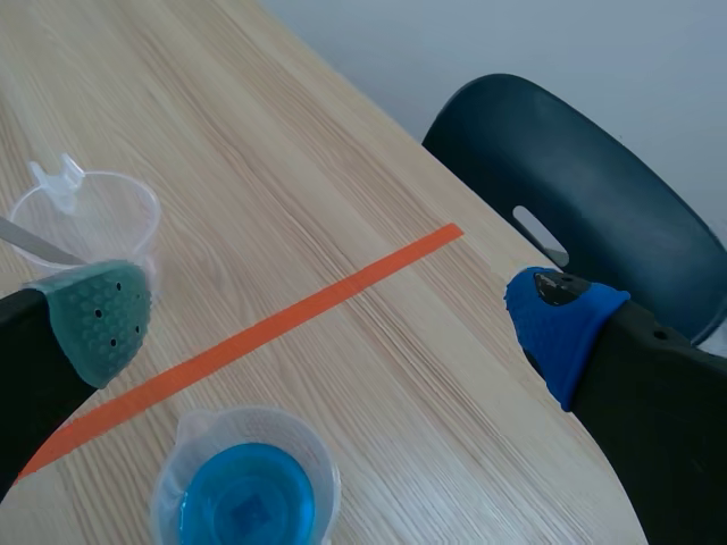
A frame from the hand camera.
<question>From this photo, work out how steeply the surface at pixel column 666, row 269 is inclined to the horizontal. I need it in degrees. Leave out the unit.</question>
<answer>53</answer>
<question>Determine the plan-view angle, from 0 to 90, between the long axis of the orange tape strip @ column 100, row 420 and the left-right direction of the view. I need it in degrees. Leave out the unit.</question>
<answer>38</answer>
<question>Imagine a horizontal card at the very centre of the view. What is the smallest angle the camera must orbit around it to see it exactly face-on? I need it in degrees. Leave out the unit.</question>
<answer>38</answer>
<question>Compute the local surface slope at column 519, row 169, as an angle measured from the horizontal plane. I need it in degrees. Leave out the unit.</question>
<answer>76</answer>
